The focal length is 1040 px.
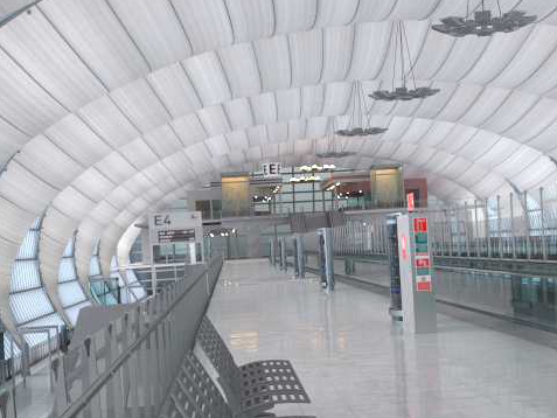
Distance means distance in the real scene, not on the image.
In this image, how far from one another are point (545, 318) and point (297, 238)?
99.4 feet

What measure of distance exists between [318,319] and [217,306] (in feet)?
22.5

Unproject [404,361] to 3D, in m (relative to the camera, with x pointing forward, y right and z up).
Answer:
(12.16, 1.49, -1.81)

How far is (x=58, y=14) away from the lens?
41.0 metres

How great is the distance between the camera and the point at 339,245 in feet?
170

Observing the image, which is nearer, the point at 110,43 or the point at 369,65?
the point at 110,43

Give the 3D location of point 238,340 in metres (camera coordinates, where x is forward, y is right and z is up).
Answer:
(16.31, -0.62, -2.07)

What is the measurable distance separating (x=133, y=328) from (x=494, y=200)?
48.2 feet

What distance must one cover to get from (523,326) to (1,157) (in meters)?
36.8

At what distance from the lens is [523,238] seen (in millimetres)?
19214

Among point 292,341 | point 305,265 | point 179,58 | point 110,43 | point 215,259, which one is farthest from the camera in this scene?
point 305,265

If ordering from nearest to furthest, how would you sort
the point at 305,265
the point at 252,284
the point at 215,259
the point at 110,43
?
the point at 252,284 → the point at 110,43 → the point at 215,259 → the point at 305,265

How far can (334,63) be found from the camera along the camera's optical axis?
63478 millimetres

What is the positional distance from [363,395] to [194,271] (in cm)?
1123

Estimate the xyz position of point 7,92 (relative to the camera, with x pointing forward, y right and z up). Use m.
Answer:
(43.20, -11.06, 4.74)

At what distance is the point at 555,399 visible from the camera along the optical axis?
8.72 m

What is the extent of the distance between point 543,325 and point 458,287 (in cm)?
493

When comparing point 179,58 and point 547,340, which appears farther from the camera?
point 179,58

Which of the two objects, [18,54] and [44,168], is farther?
[44,168]

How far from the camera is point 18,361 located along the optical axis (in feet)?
172

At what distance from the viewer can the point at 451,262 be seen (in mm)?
24436

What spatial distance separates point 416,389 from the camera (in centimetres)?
986

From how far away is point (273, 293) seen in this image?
3121 cm
